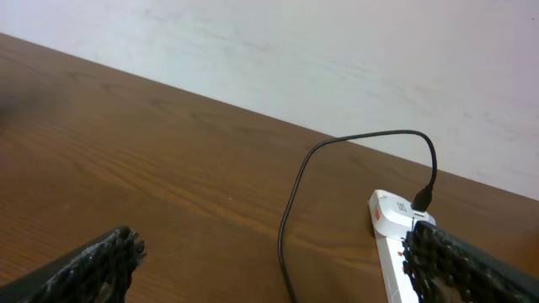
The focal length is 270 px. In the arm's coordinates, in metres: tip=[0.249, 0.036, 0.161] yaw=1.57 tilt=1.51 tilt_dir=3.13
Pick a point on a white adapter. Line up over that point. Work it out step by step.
White adapter: at (393, 215)
Where the gripper would land: below the image
Offset right in the image ~ 0.177 m
Offset up in the image ~ 0.184 m
Image right, in the arm's axes = (cos(yaw), sin(yaw)) = (cos(1.57), sin(1.57)) = (0.001, 1.000)
Image up, in the arm's axes = (-sin(yaw), cos(yaw)) = (-1.000, 0.001)
Move = offset right * image right + offset up * image up = 0.177 * (0.001, 1.000) + 0.184 * (-1.000, 0.001) = (-0.184, 0.177) m
Target = tip + move = (0.249, 0.036) + (-0.184, 0.177) = (0.065, 0.213) m
Length of the move = sqrt((-0.184)**2 + 0.177**2) = 0.255 m
Lined up to begin with (within 0.02 m)? 0.255 >= 0.02, so no
